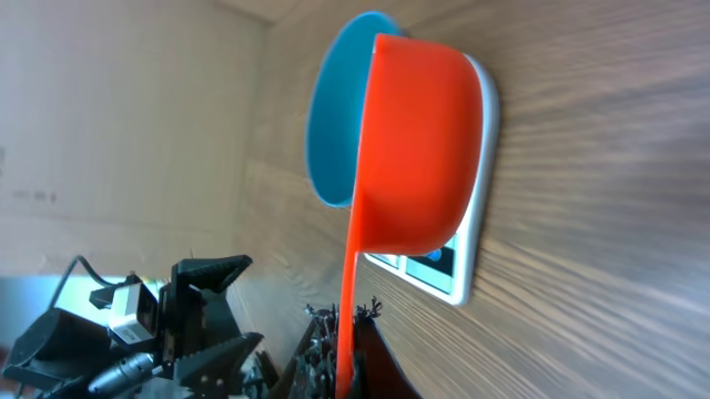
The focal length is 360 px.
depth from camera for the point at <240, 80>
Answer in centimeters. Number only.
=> 98.2
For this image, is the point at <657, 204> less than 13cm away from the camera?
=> no
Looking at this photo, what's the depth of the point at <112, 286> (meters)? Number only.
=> 0.340
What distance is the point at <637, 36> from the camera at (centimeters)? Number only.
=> 21.6
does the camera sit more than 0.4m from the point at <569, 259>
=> no
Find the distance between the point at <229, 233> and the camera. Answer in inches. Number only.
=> 42.7
